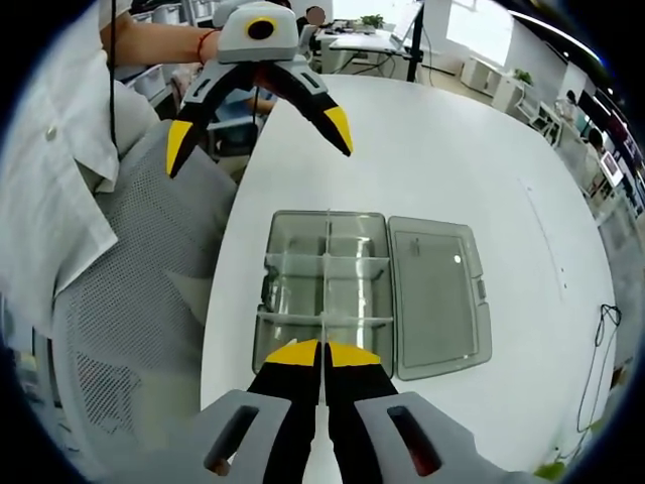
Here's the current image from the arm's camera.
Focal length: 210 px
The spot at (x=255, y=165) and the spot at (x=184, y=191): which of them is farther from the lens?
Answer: The spot at (x=255, y=165) is farther.
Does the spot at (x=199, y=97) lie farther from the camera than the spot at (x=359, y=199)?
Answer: No
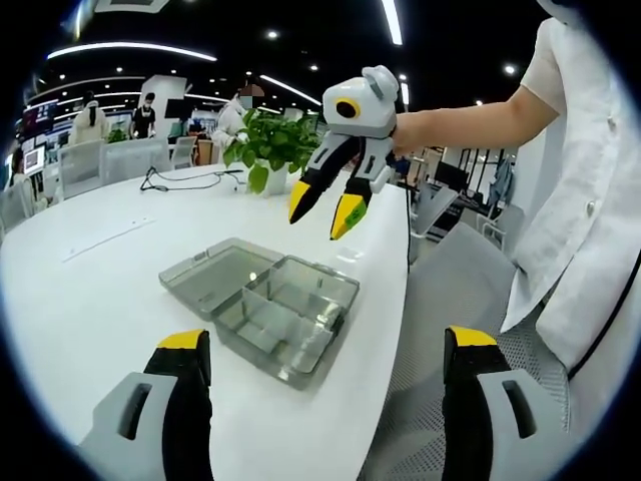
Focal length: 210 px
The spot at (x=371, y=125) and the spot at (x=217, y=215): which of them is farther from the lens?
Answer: The spot at (x=217, y=215) is farther.
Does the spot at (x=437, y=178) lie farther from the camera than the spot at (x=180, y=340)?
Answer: Yes
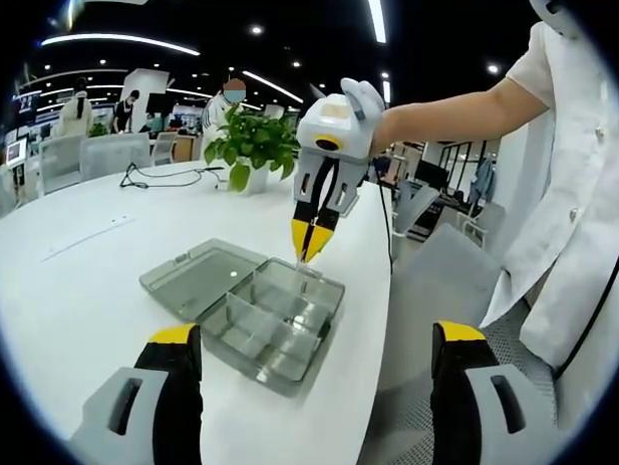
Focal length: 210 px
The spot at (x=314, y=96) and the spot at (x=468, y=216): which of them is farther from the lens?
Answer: The spot at (x=468, y=216) is farther.
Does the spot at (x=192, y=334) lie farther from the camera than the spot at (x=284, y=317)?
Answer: No
